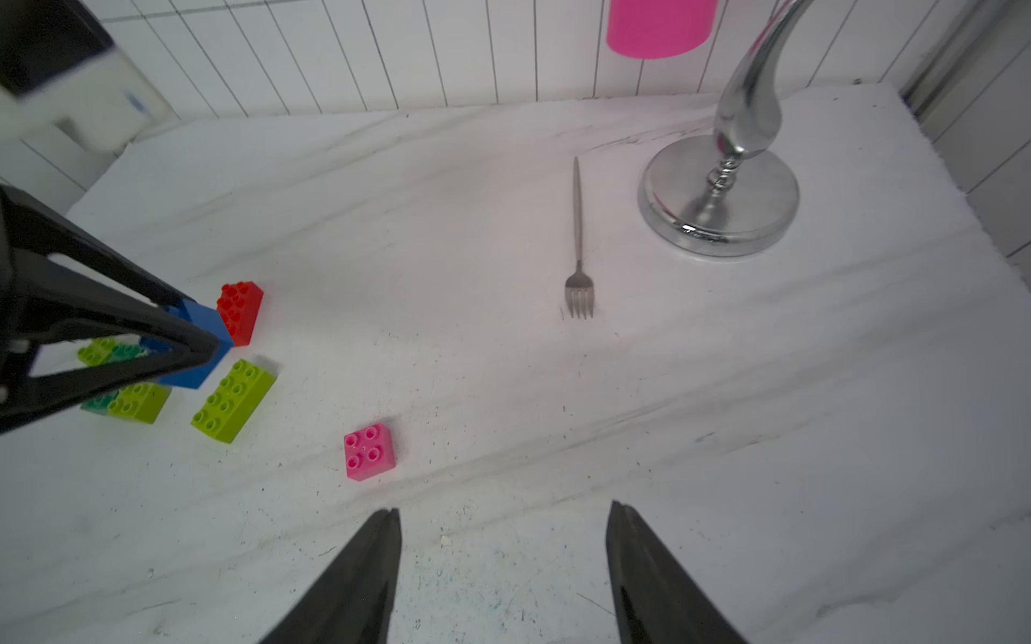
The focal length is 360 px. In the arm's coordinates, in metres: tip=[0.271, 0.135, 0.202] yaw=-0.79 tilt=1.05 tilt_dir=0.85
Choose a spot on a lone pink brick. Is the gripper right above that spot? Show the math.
Lone pink brick: at (369, 451)
Spot straight below the gripper: (535, 558)
Gap right in the image ~ -0.125 m
Gap up in the image ~ 0.064 m
Image right, in the arm's axes = (cos(yaw), sin(yaw)) = (cos(-0.79), sin(-0.79)) = (0.704, -0.710)
Image up, in the arm's axes = (-sin(yaw), cos(yaw)) = (0.710, 0.704)
Move = gap right * image right + gap up * image up = -0.125 * (0.704, -0.710) + 0.064 * (0.710, 0.704) = (-0.043, 0.134) m
Target = tip + move = (0.271, 0.135) + (-0.043, 0.134) = (0.228, 0.269) m
Distance to move = sqrt((-0.043)**2 + 0.134**2) = 0.141 m
Lined up (within 0.02 m)? 0.141 >= 0.02, so no
